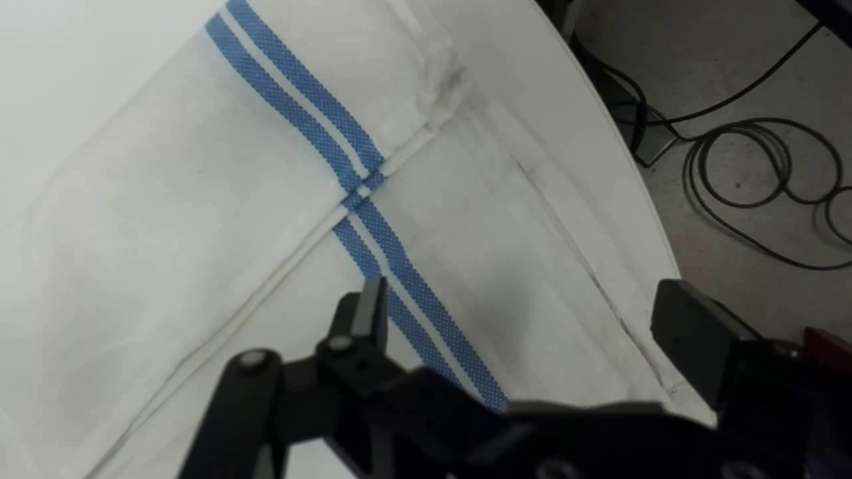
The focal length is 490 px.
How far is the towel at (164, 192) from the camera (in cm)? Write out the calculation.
Actual size ≈ 12.0 cm
Edges: (101, 128), (259, 289)
Size in the image = √((259 - 101)² + (289 - 128)²) = 226 px
Distance = focal length × actual size / size in the image = 490 × 12.0 / 226 = 26.0 cm
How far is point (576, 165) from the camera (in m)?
0.225
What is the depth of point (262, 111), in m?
0.247
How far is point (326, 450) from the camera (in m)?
0.254
